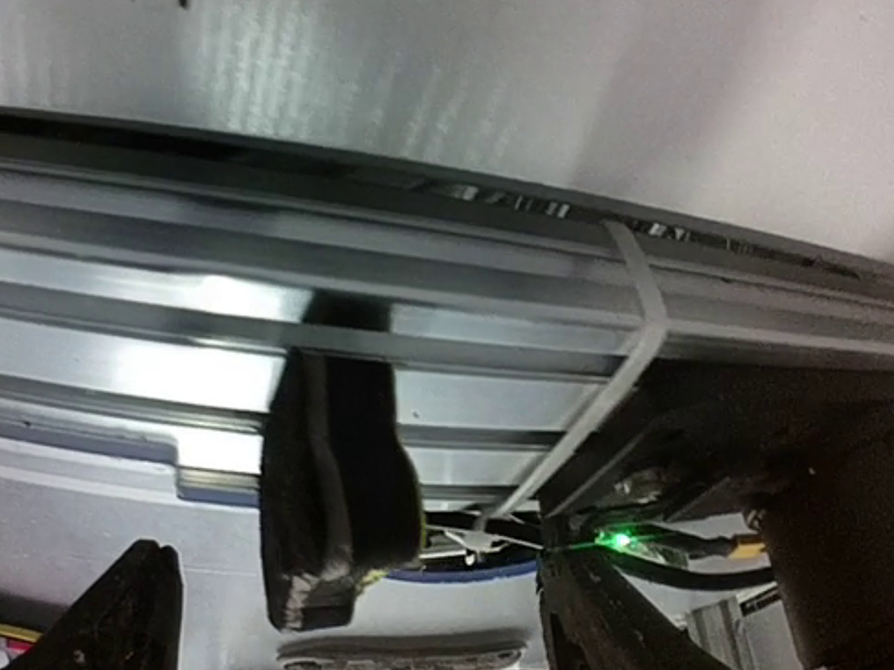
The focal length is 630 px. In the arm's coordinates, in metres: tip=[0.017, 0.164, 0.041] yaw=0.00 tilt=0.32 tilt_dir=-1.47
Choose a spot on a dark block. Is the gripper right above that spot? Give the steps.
Dark block: at (329, 492)
Going straight down, the gripper lands at: (367, 570)
Offset right in the picture: about -0.006 m
Offset up in the picture: about 0.010 m
Picture right, in the arm's axes = (cos(yaw), sin(yaw)) = (cos(0.00), sin(0.00)) = (1.000, 0.000)
Picture up, in the arm's axes = (-sin(yaw), cos(yaw)) = (0.000, 1.000)
Move = offset right * picture right + offset up * picture up = -0.006 * (1.000, 0.000) + 0.010 * (0.000, 1.000) = (-0.006, 0.010) m
Goal = tip + move = (0.017, 0.164) + (-0.006, 0.010) = (0.011, 0.174) m
Distance to move = sqrt((-0.006)^2 + 0.010^2) = 0.012 m
Lined up (within 0.02 m)? 0.012 < 0.02, so yes
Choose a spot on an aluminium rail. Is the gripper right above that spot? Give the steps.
Aluminium rail: at (57, 290)
Going straight down, the gripper lands at: (367, 570)
Offset right in the picture: about -0.052 m
Offset up in the picture: about 0.028 m
Picture right, in the arm's axes = (cos(yaw), sin(yaw)) = (cos(0.00), sin(0.00)) = (1.000, 0.000)
Picture up, in the arm's axes = (-sin(yaw), cos(yaw)) = (0.000, 1.000)
Move = offset right * picture right + offset up * picture up = -0.052 * (1.000, 0.000) + 0.028 * (0.000, 1.000) = (-0.052, 0.028) m
Goal = tip + move = (0.017, 0.164) + (-0.052, 0.028) = (-0.035, 0.192) m
Distance to move = sqrt((-0.052)^2 + 0.028^2) = 0.059 m
Lined up (within 0.02 m)? 0.059 >= 0.02, so no
